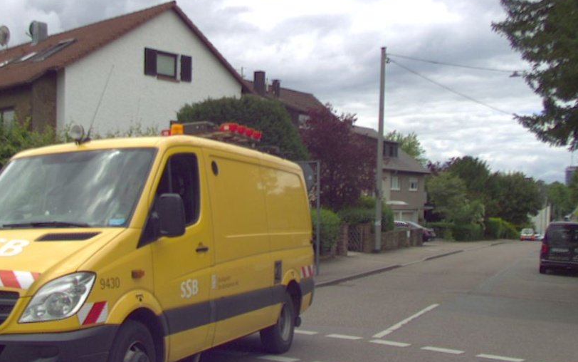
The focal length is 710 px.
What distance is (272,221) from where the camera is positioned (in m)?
8.13

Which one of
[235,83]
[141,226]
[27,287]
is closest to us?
[27,287]

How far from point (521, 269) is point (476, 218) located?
33504 mm

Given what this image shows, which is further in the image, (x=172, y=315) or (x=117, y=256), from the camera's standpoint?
(x=172, y=315)

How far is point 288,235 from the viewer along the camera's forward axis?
864 centimetres

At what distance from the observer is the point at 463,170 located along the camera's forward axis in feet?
244

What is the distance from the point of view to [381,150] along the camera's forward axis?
109 feet

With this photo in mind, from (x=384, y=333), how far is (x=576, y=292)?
37.2 feet

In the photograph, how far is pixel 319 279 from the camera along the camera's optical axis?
974 cm

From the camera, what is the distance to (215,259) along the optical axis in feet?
21.3

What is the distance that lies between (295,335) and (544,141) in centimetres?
893

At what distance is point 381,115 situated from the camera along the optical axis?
33.1m

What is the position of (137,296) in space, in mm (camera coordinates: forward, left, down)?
(5202, 1133, 845)

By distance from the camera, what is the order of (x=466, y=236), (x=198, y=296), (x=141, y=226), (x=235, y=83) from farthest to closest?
(x=466, y=236), (x=235, y=83), (x=198, y=296), (x=141, y=226)

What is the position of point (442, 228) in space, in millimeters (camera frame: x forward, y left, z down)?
(67519, -13707, 4239)

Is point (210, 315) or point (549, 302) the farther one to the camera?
point (549, 302)

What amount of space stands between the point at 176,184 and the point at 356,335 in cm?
559

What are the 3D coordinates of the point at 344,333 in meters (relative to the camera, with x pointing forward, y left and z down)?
(10.82, -0.82, 2.22)

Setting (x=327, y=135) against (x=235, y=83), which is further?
(x=327, y=135)

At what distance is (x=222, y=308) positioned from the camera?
6.61 m

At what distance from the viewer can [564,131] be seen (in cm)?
1408

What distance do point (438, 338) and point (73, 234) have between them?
678 centimetres

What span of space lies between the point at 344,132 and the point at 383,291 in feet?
50.8
